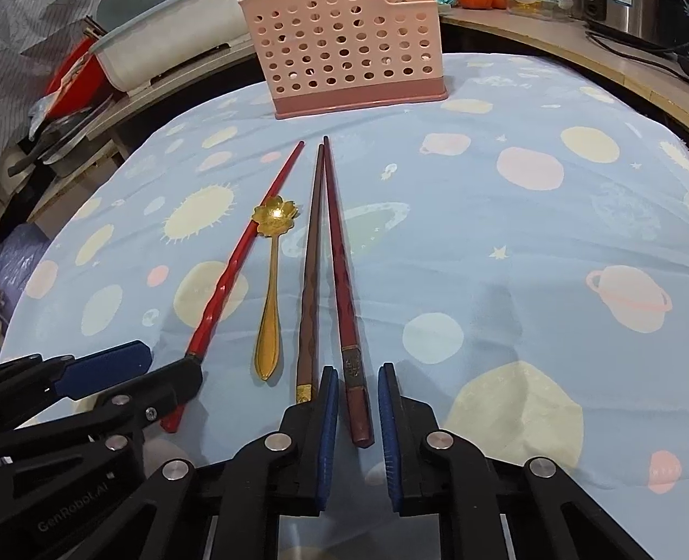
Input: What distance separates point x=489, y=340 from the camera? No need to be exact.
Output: approximately 125 mm
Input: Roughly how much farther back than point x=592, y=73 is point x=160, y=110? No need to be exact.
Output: approximately 266 mm
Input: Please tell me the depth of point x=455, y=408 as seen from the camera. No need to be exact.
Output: approximately 111 mm
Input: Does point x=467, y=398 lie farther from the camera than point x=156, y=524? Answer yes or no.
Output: yes
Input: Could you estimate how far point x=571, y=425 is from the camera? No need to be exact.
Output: approximately 93 mm
